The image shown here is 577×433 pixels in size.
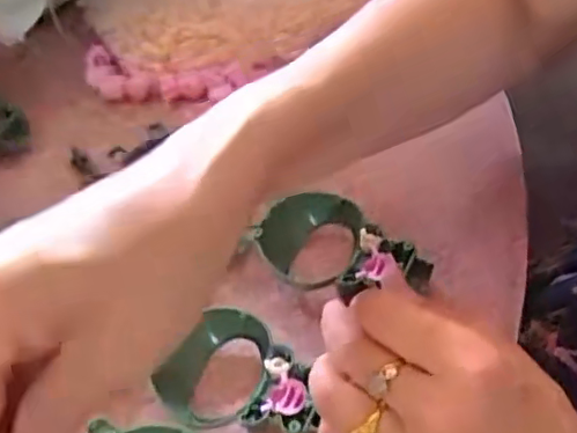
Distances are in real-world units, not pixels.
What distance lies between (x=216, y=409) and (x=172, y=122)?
0.218 metres

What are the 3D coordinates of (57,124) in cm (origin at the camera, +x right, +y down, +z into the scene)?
(-16.2, -6.4, 48.5)

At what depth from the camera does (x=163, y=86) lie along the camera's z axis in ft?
1.551

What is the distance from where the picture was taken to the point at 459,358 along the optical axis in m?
0.243

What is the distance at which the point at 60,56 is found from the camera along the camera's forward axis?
1.757 feet

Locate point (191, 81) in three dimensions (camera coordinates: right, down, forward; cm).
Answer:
(-6.8, -9.5, 48.1)

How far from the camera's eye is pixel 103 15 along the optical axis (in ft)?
1.652

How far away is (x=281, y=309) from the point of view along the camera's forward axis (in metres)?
0.356

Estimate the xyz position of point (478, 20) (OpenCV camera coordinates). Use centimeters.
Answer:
(8.8, -9.0, 30.3)

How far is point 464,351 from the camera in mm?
243

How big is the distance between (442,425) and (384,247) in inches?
5.18

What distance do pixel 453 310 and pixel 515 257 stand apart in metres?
0.050

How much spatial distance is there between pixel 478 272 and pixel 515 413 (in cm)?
11.6

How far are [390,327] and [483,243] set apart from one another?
5.13 inches

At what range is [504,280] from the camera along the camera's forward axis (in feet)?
1.126

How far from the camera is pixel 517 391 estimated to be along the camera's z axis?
0.815 feet

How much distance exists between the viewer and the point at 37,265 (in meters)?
0.189
